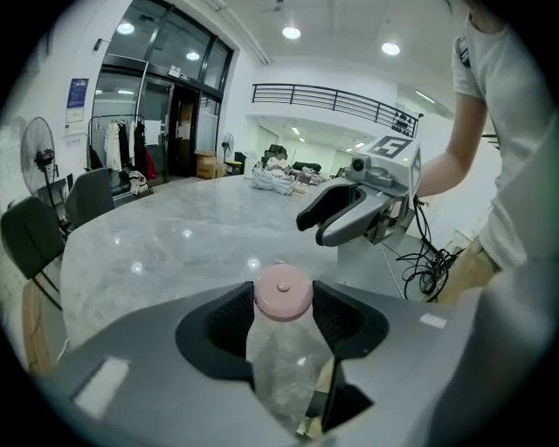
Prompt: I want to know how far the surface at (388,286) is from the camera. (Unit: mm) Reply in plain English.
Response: In camera coordinates, the surface at (388,286) has a depth of 1098 millimeters.

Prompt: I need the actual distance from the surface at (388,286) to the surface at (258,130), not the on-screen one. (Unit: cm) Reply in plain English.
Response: The direct distance between the surface at (388,286) and the surface at (258,130) works out to 663.7 centimeters.

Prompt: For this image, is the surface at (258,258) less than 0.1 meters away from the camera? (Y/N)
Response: N

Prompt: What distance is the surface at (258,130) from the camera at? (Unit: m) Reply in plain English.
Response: Measured from the camera, the surface at (258,130) is 5.210 meters away.

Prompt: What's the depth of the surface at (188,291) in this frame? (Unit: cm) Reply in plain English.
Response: From the lens, the surface at (188,291) is about 15.2 centimeters away.

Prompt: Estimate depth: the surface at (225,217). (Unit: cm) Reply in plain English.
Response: In camera coordinates, the surface at (225,217) has a depth of 35.3 centimeters.

